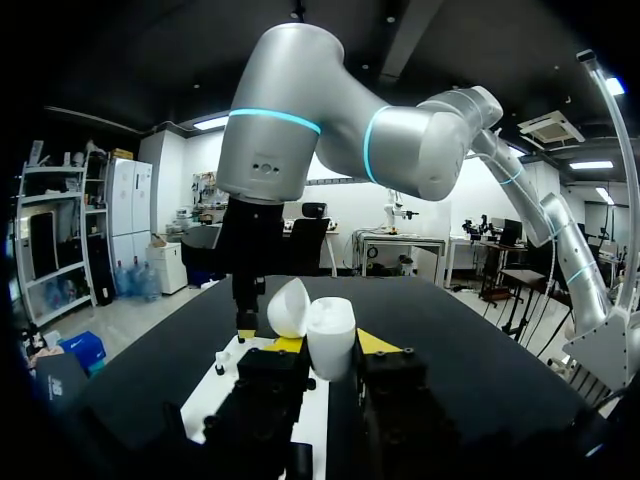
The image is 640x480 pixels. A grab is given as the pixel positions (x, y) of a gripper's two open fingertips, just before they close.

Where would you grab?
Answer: [[210, 359], [233, 361]]

